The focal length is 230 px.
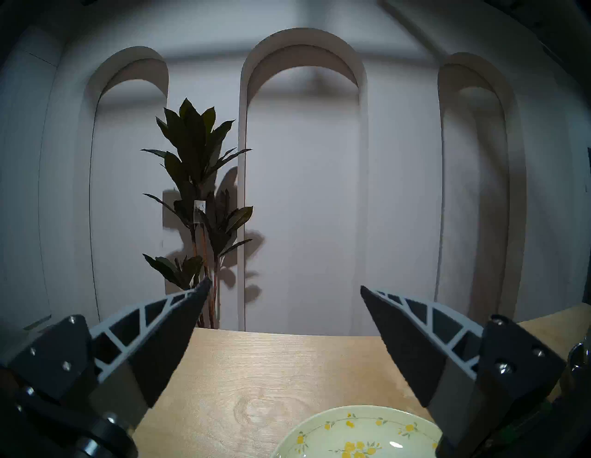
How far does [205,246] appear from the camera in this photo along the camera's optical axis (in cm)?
126.2

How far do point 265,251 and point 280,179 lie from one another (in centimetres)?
52.1

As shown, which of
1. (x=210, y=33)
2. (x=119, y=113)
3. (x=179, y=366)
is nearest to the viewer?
(x=179, y=366)

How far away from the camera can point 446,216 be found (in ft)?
5.05

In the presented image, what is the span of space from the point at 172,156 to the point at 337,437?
1.20 metres

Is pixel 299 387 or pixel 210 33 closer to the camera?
pixel 299 387

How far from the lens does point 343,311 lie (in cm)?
158.9

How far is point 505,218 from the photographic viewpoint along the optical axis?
152.3 centimetres

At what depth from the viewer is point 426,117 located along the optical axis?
1.31 meters

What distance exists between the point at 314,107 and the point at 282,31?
0.53 metres

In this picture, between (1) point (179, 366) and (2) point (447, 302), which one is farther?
(2) point (447, 302)

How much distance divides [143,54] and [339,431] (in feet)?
7.28

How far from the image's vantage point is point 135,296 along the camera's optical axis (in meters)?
1.59

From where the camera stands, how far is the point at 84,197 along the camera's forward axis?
1.50m

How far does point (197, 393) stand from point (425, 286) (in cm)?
151.0

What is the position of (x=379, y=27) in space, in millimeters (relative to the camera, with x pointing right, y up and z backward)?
(595, 1338, -1266)

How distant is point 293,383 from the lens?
29.5 cm

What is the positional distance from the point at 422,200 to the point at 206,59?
164.4cm

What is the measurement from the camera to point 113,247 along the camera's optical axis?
1567 millimetres

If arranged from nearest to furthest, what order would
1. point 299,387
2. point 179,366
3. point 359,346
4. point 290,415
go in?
point 290,415
point 299,387
point 179,366
point 359,346

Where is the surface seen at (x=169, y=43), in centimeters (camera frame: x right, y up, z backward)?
(-83.0, 125.6, -127.8)

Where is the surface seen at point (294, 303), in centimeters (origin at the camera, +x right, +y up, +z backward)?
(2.4, -54.8, -159.8)

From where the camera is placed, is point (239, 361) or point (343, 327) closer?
point (239, 361)
